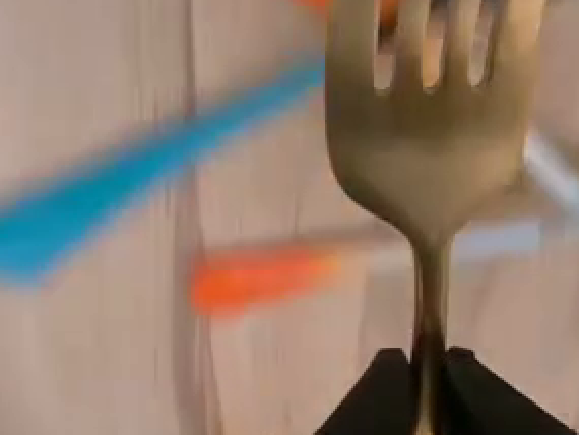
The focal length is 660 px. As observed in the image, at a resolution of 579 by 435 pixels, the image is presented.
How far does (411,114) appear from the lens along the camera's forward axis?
96mm

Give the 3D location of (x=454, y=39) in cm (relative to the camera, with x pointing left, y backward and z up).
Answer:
(-2.5, -9.7, 2.6)

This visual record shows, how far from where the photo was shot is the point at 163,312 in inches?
7.58

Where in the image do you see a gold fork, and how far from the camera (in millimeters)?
(435, 92), 96 millimeters

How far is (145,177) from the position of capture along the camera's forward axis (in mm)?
171

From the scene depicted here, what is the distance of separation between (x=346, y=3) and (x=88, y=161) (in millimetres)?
92

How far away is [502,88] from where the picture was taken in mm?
94

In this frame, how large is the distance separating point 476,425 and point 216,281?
0.115m

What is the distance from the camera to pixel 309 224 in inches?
6.98

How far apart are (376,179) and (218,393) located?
132 millimetres

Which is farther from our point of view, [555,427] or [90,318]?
[90,318]

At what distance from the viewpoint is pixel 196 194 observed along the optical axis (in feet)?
0.570

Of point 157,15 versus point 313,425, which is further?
point 313,425

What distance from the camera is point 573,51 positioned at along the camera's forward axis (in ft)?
0.505

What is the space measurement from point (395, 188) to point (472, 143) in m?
0.013

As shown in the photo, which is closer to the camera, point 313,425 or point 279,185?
point 279,185

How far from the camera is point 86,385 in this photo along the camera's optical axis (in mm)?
207

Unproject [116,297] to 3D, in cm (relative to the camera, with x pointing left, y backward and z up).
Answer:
(4.8, -19.0, -2.3)
